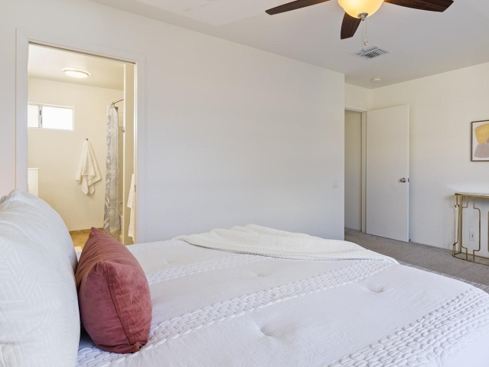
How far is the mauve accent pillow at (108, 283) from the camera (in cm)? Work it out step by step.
Opposite edges: (103, 231), (120, 353)
Real span ≈ 33.6 cm
Span in pixels = sqrt((120 - 103)^2 + (353 - 231)^2) = 123 px
Focal length ≈ 320 px
Depth = focal length * real span / span in pixels = 320 * 33.6 / 123 = 87.4 cm
